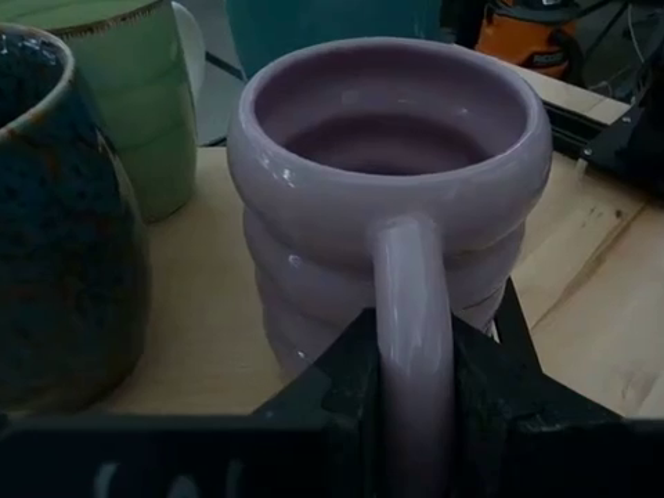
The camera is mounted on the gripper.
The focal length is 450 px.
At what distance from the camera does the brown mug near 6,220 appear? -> 0.104 metres
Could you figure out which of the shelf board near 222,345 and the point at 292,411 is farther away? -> The shelf board near 222,345
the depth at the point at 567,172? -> 0.511 metres
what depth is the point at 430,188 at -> 0.096 metres
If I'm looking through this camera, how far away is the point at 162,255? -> 0.227 metres
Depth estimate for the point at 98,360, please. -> 0.154 metres
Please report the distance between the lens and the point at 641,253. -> 0.416 metres
